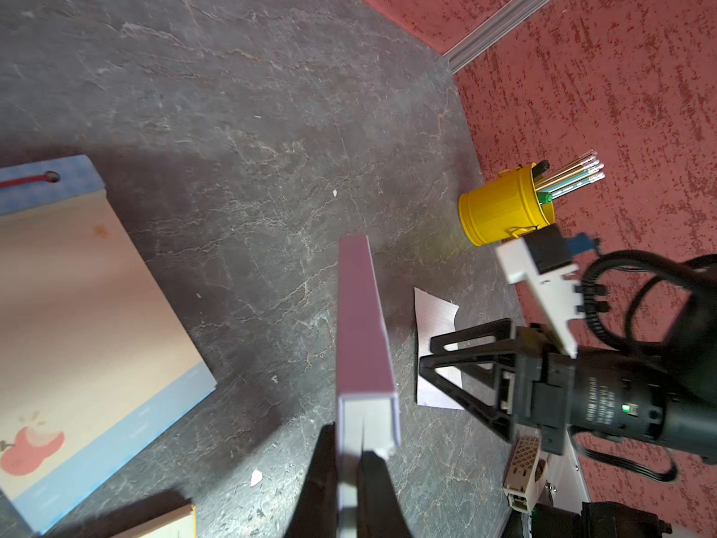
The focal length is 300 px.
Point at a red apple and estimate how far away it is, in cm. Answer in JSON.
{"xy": [36, 445], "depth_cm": 13.9}
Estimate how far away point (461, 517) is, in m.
0.34
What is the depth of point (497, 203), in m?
0.47
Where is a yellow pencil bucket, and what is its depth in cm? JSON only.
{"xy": [502, 211], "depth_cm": 46.7}
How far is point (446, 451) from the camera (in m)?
0.35
